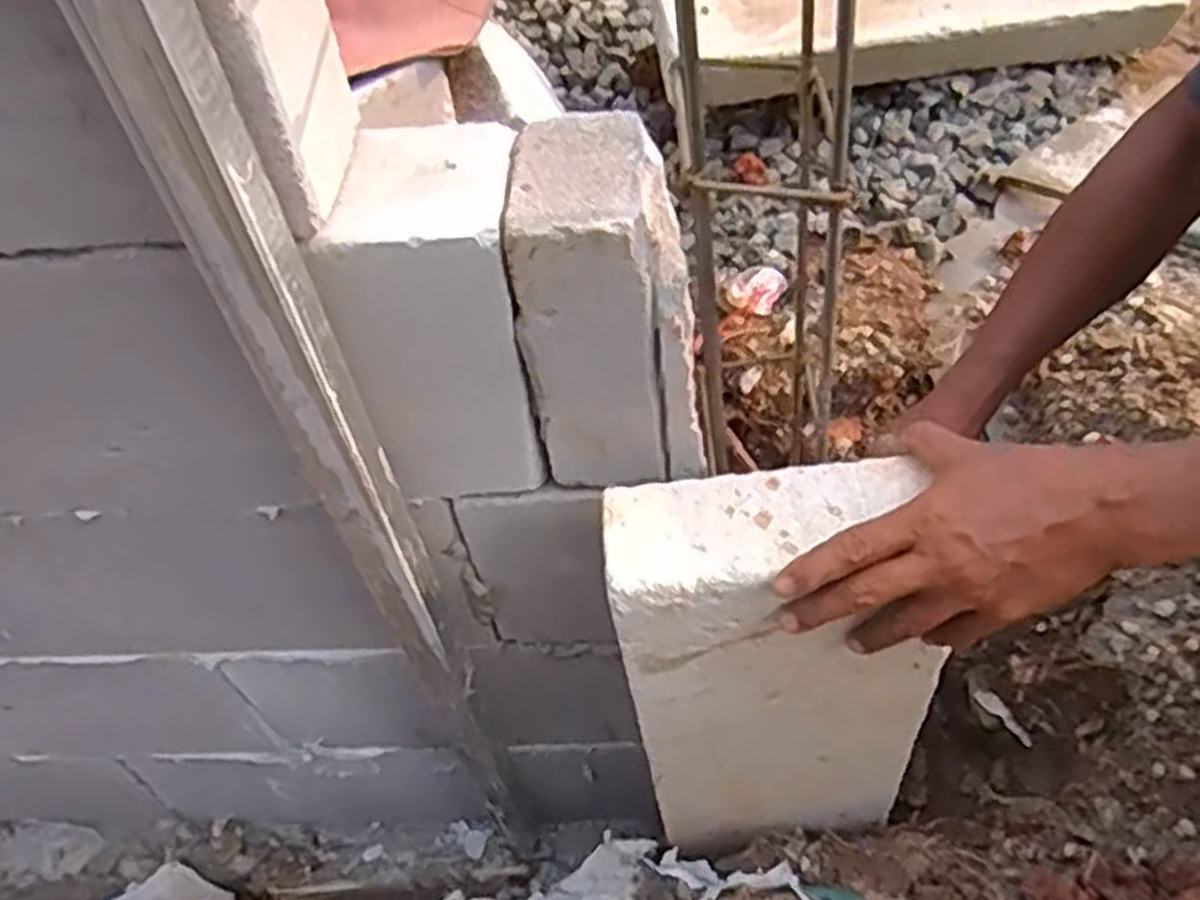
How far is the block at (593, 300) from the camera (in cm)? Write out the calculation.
Endpoints: (573, 112), (624, 486)
True size ≈ 21.2 cm
Size in pixels = √((624 − 573)² + (486 − 112)²) = 377 px
Focal length ≈ 900 px
Distance = focal length × true size ÷ size in pixels = 900 × 21.2 ÷ 377 = 50.6 cm
